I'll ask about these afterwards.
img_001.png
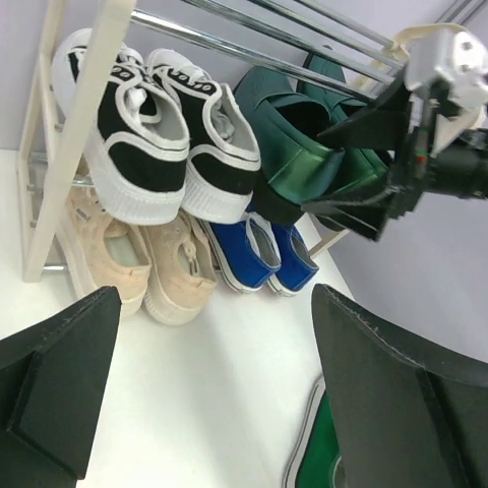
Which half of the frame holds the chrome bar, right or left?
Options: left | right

left

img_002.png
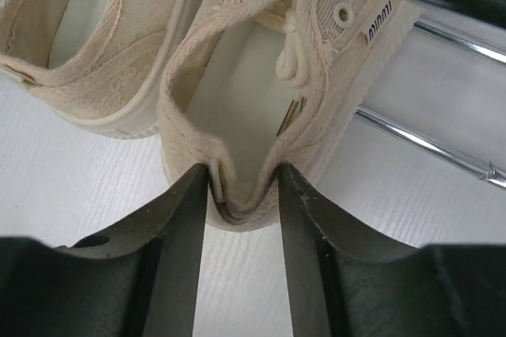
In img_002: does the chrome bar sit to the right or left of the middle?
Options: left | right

right

